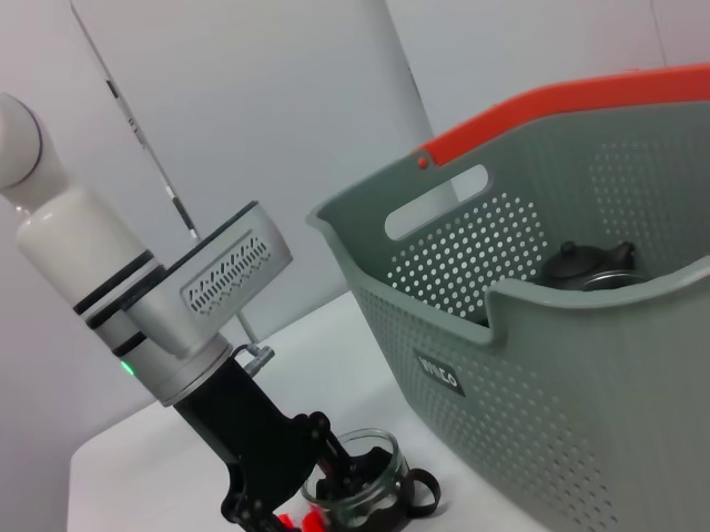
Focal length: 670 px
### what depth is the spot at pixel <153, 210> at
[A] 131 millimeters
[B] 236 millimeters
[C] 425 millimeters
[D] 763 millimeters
D

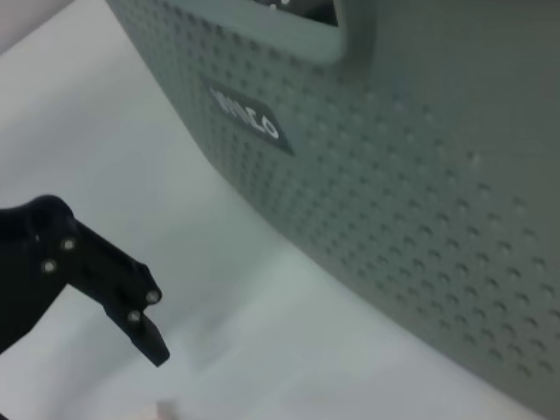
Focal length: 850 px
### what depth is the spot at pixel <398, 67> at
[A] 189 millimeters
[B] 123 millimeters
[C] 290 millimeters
A

